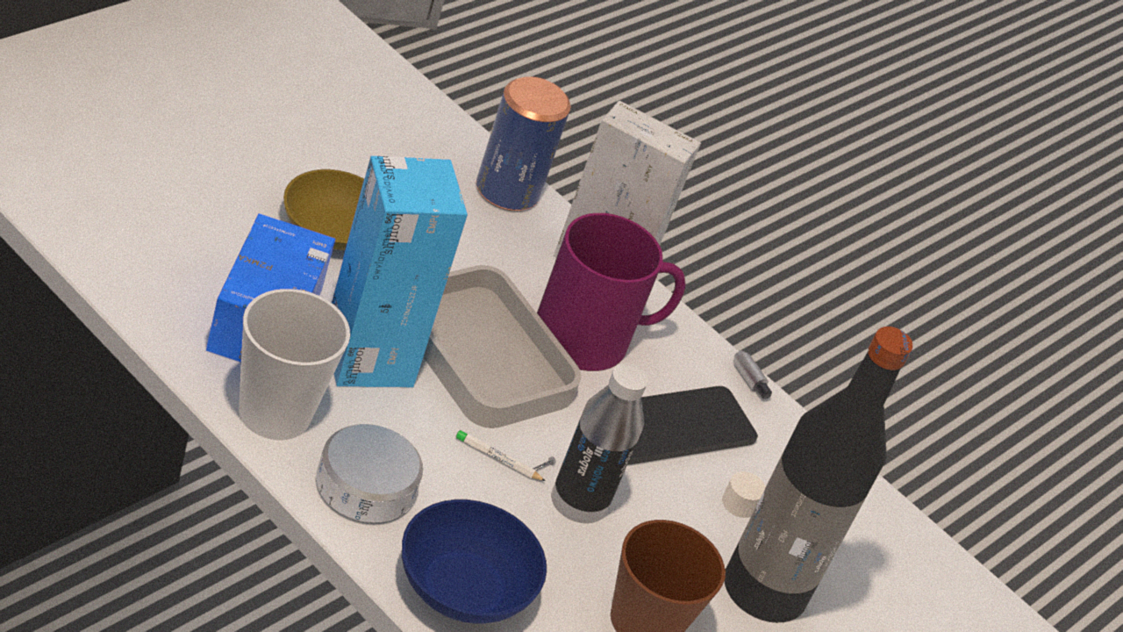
What's the depth to the bottle seen at x=816, y=490?
Answer: 5.5ft
How far is the cap seen at x=743, y=494 from me, looking through this camera?
Answer: 6.0ft
Let me know the depth of the cup seen at x=667, y=573.
Answer: 5.7ft
I'd like the distance from the camera to pixel x=361, y=623.
Answer: 9.1ft
3ft: is pixel x=391, y=608 farther than that from the camera? Answer yes or no.
Answer: yes
Find the depth of pixel x=319, y=583.
Answer: 9.2ft
